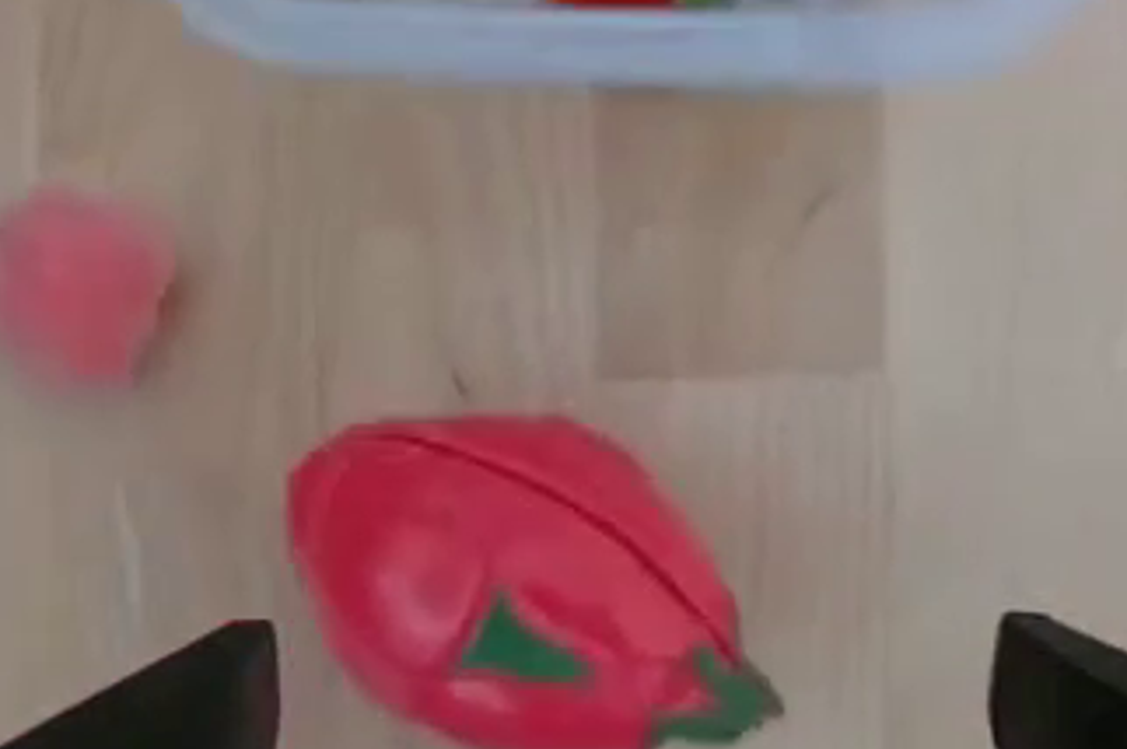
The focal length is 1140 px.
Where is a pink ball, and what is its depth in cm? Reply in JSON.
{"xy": [71, 271], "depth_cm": 16.9}
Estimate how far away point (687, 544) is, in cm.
15.7
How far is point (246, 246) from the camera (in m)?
0.19
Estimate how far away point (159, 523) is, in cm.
19.3
